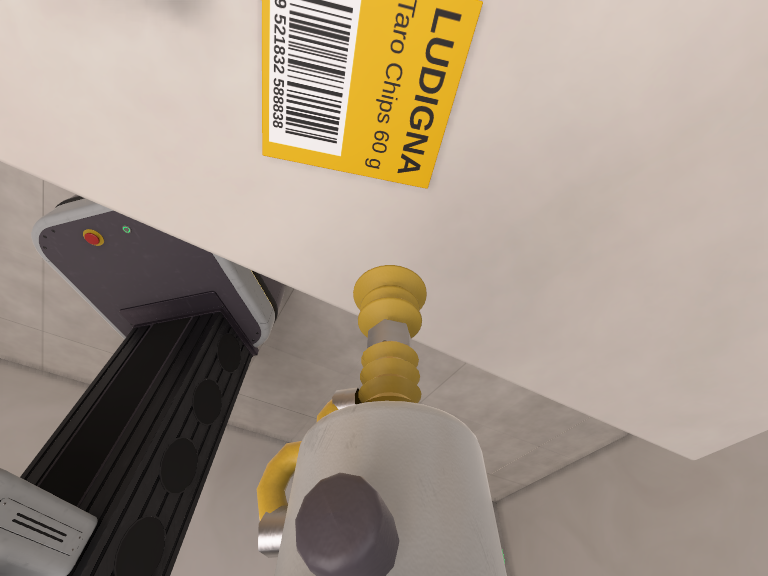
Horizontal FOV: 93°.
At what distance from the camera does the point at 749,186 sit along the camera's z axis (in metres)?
0.312

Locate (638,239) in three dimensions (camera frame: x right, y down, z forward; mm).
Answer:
(240, -46, 346)

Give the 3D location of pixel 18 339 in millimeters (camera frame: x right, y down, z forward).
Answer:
(-1534, 216, 1541)

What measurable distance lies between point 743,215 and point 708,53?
158 millimetres

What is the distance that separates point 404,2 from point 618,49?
15.0 centimetres

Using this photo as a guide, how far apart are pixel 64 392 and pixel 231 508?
36.17 inches

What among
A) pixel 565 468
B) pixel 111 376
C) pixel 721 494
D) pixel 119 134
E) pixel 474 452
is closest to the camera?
pixel 474 452

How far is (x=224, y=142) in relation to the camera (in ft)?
0.967

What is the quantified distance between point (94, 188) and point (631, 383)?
639 millimetres

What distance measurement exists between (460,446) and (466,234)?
0.970 feet

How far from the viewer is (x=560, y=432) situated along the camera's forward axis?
6.387 ft

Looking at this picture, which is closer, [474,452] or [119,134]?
[474,452]

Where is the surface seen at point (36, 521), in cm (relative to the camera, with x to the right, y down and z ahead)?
(-52.0, 34.9, 54.9)

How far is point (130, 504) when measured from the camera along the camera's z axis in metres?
0.682

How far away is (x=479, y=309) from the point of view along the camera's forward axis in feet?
1.329

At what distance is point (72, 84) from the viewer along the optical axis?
270 mm

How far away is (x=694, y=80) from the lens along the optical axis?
0.263 meters

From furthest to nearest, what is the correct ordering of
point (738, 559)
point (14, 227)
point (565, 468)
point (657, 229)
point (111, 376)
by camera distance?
point (565, 468) → point (738, 559) → point (14, 227) → point (111, 376) → point (657, 229)

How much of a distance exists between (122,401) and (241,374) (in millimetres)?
304

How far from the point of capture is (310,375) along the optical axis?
1.669 metres

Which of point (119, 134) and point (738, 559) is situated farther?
point (738, 559)

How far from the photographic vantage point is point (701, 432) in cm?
55.8
